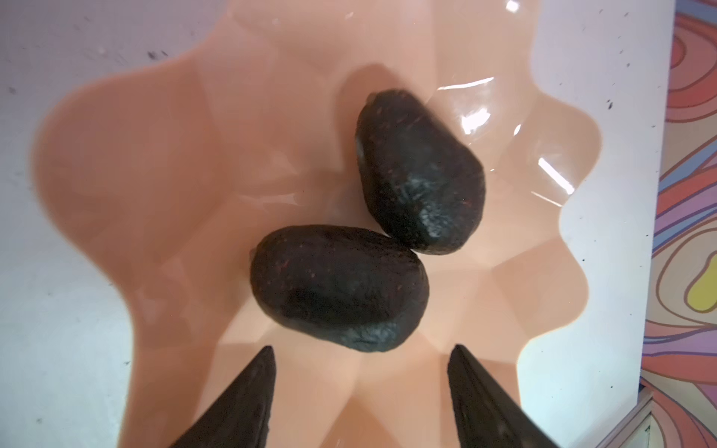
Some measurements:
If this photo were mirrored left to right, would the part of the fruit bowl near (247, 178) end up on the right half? yes
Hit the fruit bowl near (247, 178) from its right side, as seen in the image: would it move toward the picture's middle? no
